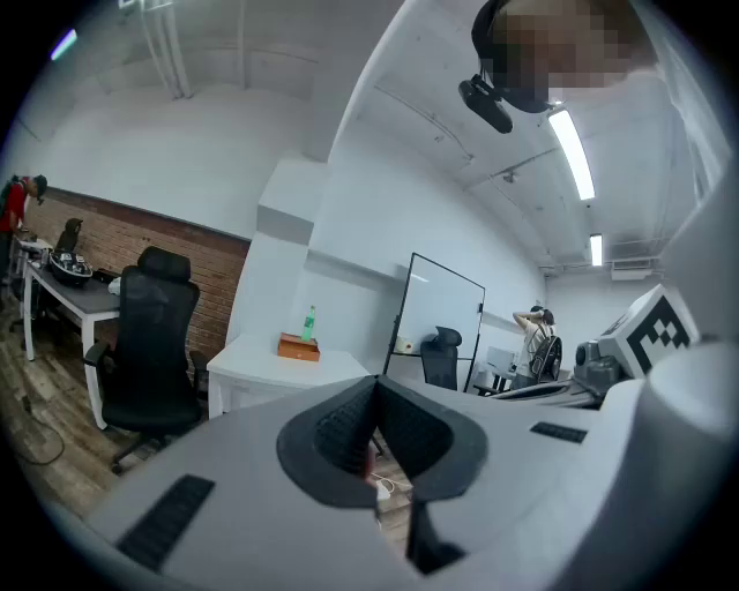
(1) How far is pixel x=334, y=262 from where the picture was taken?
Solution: 1.52 m
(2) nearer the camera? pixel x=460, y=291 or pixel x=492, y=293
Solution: pixel x=460, y=291
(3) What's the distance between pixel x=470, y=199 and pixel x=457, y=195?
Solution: 0.31 m
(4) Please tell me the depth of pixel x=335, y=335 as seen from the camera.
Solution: 1.52 m
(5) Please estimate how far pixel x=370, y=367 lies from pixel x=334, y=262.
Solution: 1.08 m
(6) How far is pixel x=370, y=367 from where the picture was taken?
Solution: 1.67 m
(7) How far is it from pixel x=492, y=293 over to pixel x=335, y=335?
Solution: 2.32 m
